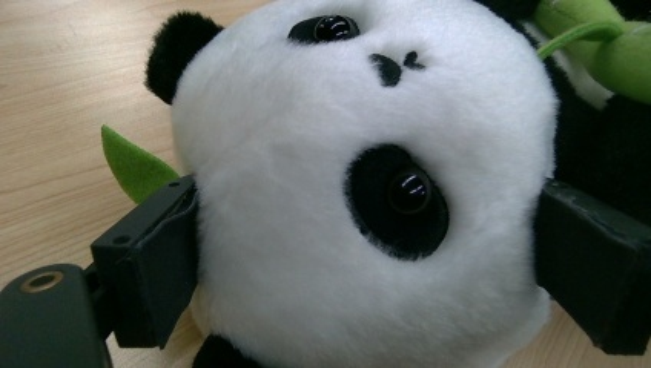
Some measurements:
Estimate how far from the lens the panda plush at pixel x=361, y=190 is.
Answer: 2.8in
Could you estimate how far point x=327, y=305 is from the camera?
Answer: 2.7in
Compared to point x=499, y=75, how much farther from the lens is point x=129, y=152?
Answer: 1.7in
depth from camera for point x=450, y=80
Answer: 2.9in
